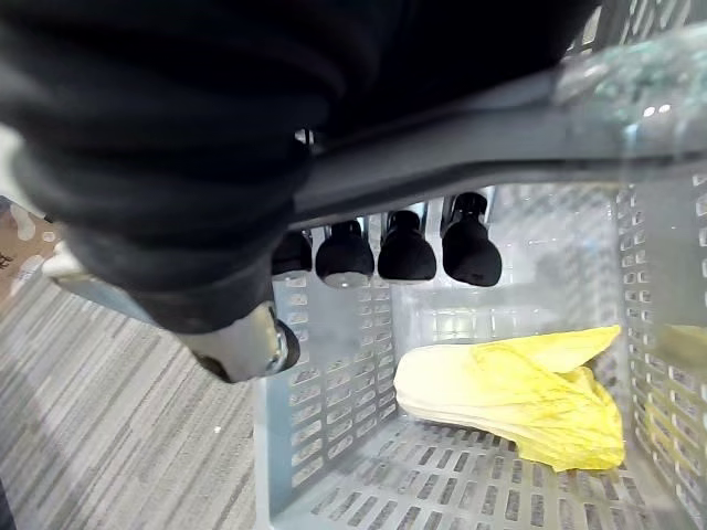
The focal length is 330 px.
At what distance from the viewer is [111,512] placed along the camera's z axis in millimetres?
840

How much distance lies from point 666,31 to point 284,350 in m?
0.224

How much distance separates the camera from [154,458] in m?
0.829

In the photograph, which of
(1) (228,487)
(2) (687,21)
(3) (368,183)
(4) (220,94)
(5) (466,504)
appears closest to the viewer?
(4) (220,94)

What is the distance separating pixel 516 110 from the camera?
0.058 metres

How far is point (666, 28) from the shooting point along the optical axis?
15.0 cm

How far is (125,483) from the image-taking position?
845 millimetres

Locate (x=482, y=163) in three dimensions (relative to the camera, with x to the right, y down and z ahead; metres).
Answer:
(0.026, -0.022, 0.063)

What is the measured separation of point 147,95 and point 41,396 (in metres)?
1.434

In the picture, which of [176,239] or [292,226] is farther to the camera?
[292,226]

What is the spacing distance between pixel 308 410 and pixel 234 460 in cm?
60.8

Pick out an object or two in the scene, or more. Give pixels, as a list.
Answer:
- pale yellow cabbage [503, 401]

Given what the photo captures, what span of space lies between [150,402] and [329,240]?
0.967 m

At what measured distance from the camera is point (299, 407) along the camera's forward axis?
252 millimetres

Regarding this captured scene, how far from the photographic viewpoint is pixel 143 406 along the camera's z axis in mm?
885

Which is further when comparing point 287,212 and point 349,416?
point 349,416

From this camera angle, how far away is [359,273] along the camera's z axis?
0.390ft

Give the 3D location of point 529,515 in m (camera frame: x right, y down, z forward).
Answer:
(0.116, 0.148, 0.207)
